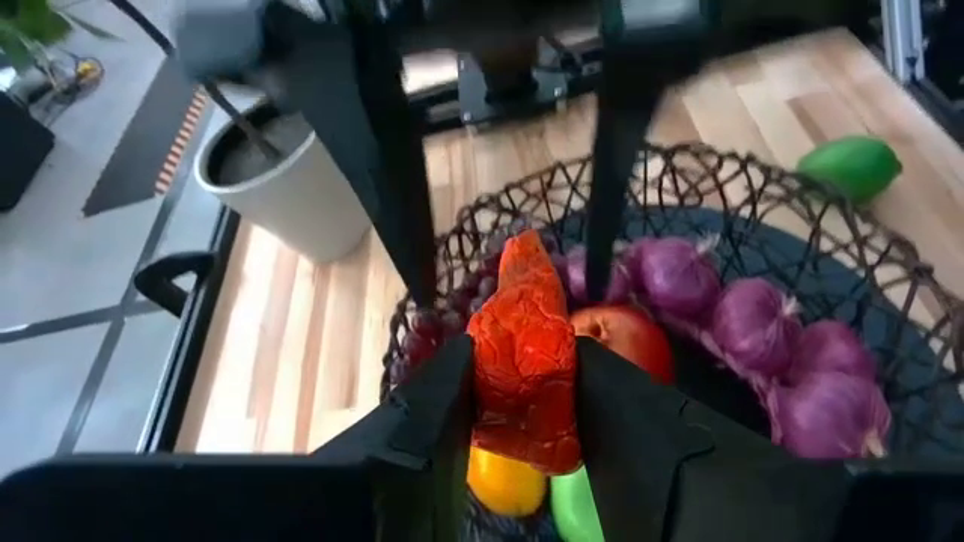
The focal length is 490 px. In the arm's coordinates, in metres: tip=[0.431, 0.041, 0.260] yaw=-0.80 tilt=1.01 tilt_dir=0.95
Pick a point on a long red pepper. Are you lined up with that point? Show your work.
Long red pepper: pixel (524, 362)
Where the gripper would land if it went straight down: (530, 359)
Gap right in the picture ~ 0.002 m
Gap up in the picture ~ -0.008 m
Picture right, in the arm's axes = (cos(yaw), sin(yaw)) = (cos(-0.80), sin(-0.80)) = (0.697, -0.717)
Picture up, in the arm's axes = (-sin(yaw), cos(yaw)) = (0.717, 0.697)
Move = gap right * picture right + gap up * picture up = 0.002 * (0.697, -0.717) + (-0.008) * (0.717, 0.697) = (-0.004, -0.007) m
Goal = tip + move = (0.431, 0.041) + (-0.004, -0.007) = (0.427, 0.034) m
Length of the move = sqrt((-0.004)**2 + (-0.007)**2) = 0.008 m
Lined up (within 0.02 m)? 0.008 < 0.02, so yes
